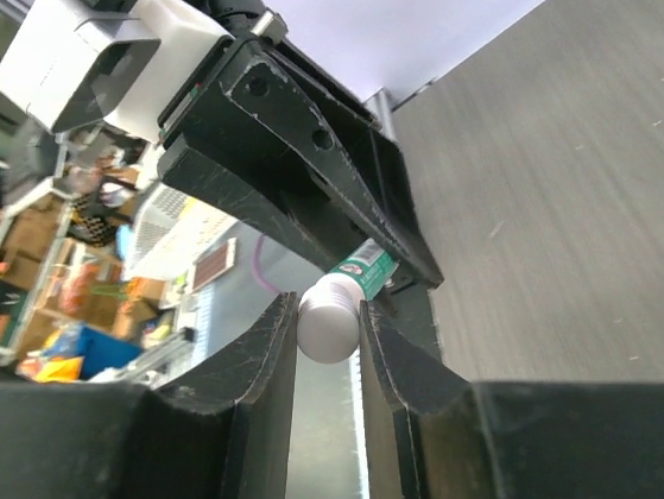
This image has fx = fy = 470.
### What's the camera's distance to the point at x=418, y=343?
53.5 cm

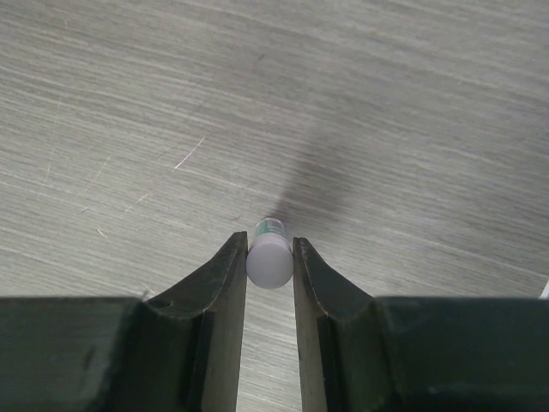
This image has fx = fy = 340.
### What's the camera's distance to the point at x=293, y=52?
19.8 cm

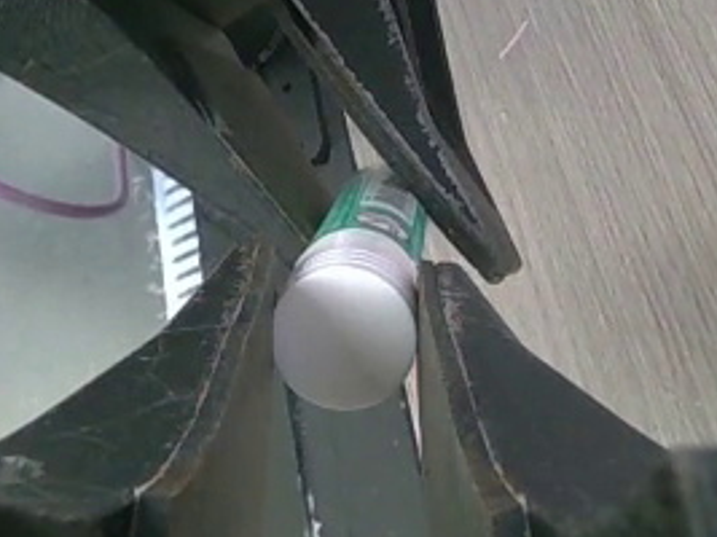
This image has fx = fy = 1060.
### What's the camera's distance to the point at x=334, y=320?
14.0 cm

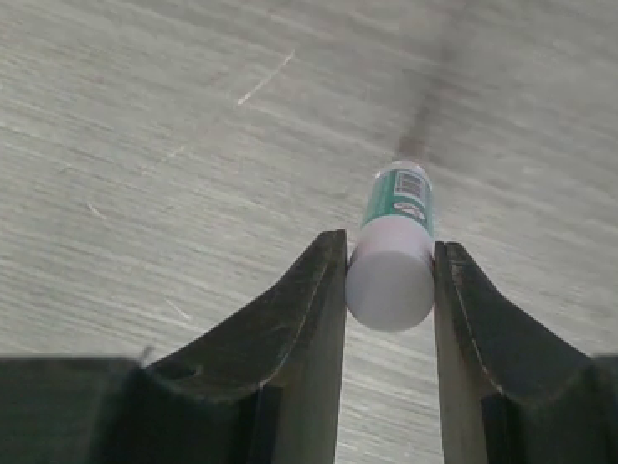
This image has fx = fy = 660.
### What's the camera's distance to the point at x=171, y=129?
24.4 cm

